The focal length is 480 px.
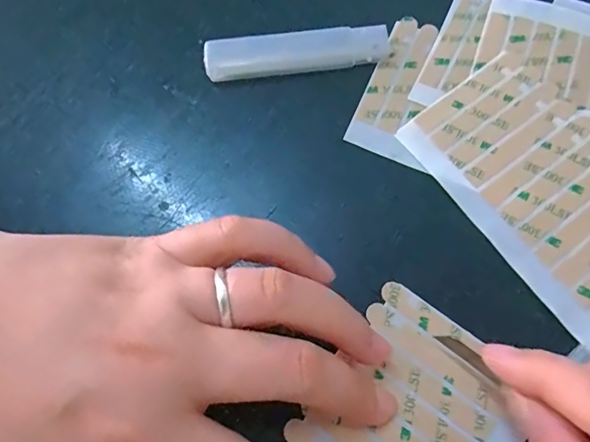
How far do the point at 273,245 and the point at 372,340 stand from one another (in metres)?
0.047

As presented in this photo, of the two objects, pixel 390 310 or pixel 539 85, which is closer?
pixel 390 310

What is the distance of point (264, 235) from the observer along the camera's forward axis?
157 millimetres

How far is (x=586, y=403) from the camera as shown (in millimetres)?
134

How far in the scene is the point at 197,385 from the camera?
135 mm

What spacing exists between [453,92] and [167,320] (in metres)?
0.160

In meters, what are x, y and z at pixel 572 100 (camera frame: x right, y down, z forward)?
(0.124, -0.054, 0.212)

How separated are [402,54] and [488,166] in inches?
2.62

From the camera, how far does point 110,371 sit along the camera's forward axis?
0.425 ft

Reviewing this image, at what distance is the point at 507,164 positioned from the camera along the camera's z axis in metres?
0.206

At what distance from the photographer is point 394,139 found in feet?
0.694

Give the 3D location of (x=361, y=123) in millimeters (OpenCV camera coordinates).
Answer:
(30, -44, 214)

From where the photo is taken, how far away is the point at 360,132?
0.213 m

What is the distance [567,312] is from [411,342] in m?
0.063

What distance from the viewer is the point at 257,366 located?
0.456 ft

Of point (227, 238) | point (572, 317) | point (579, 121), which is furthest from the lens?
point (579, 121)

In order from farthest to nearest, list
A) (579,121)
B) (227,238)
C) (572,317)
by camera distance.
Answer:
(579,121) → (572,317) → (227,238)

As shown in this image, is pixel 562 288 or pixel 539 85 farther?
pixel 539 85

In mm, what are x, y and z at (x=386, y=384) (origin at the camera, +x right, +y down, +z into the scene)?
(35, 63, 182)

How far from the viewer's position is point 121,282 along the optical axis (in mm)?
145

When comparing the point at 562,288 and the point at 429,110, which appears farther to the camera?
the point at 429,110

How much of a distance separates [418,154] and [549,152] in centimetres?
5.6

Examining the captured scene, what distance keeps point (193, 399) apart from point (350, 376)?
5.1 centimetres
